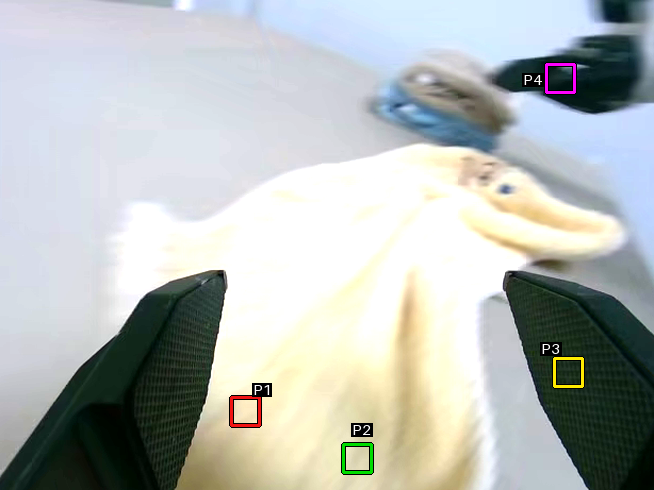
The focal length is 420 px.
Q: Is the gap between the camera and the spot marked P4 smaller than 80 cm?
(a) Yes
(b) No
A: (a)
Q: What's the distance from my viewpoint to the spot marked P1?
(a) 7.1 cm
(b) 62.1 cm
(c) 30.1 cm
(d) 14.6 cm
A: (d)
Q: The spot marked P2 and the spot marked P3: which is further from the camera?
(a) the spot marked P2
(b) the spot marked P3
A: (a)
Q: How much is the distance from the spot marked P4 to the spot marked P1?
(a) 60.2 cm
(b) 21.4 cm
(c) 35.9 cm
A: (c)
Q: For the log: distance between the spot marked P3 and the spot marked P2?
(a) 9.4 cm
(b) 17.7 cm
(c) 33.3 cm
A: (a)
